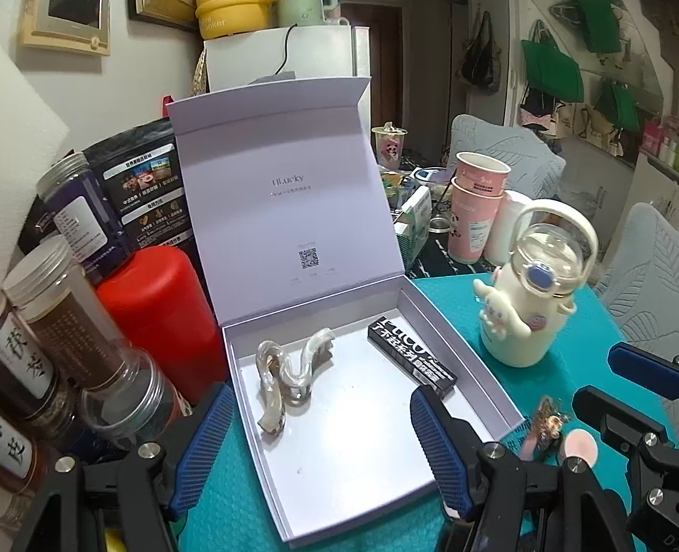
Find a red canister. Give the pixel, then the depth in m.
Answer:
(157, 312), 0.219 m

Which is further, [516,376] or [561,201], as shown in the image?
[561,201]

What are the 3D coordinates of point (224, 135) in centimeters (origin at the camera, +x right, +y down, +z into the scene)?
(-12.3, -15.8, 30.4)

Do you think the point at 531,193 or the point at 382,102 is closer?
the point at 531,193

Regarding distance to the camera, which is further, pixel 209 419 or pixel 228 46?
pixel 228 46

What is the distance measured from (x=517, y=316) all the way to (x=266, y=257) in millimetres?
261

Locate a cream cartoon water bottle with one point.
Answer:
[530,302]

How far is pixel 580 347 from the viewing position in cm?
33.8

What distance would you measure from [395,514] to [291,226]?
29.9 cm

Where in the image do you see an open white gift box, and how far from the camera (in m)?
[373, 463], 0.243 m

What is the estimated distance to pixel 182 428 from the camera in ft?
0.254

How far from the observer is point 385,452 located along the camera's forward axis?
0.826 feet

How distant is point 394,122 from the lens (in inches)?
143.10

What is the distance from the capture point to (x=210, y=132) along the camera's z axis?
0.980ft

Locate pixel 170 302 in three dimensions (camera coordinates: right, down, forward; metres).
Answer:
(-0.137, 0.020, 0.227)

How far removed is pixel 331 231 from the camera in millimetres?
339

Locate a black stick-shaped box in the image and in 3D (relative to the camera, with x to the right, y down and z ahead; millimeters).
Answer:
[410, 359], at (76, 86, 314)

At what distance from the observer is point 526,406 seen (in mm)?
282

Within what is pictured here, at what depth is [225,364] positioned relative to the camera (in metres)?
0.305

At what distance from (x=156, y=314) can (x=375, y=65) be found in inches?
155.98

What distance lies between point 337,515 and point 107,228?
31.9 cm
